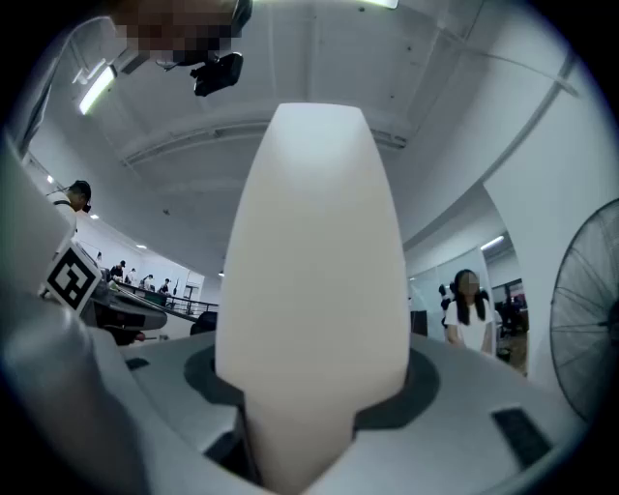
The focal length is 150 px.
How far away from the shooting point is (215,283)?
20.194 ft

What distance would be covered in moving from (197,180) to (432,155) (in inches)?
164.48

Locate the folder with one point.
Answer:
[310, 271]

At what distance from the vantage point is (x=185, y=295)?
5.389m

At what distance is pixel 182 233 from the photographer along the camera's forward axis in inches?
155.25

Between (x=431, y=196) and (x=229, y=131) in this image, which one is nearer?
(x=431, y=196)

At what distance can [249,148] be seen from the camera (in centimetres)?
203.7

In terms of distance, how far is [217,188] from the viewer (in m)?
2.884

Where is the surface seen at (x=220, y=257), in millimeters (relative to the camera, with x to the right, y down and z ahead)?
(-3808, 360, 5569)

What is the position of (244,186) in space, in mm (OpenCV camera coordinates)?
(-1439, -1365, 2864)

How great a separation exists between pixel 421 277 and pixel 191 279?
908.1cm

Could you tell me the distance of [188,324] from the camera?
1.172 meters

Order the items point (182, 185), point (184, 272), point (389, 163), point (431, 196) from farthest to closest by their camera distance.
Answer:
point (184, 272), point (182, 185), point (389, 163), point (431, 196)

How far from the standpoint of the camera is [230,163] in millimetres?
2312

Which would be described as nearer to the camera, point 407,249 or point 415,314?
point 415,314

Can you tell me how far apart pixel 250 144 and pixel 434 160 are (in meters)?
2.582

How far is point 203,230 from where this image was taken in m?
4.510

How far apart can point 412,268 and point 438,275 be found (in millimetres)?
945
